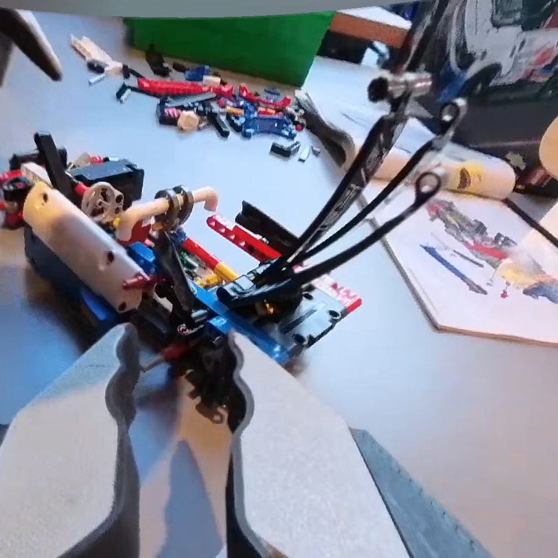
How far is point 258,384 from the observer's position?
10.6 centimetres

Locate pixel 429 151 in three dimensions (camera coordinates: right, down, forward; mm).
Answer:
(53, -45, 204)

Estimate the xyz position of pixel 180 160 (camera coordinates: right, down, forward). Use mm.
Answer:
(-101, -110, 463)

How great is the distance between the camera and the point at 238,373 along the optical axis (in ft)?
0.36

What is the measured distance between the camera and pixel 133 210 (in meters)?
0.23

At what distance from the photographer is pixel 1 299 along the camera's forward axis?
237 mm

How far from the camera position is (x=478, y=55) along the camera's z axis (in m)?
0.82

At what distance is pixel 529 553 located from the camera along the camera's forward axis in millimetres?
219

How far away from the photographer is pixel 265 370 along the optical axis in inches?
4.44

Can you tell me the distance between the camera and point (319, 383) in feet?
0.88

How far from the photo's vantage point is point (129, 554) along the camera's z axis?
0.07m

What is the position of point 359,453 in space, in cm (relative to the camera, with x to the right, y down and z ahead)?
(1.5, 3.5, 8.8)
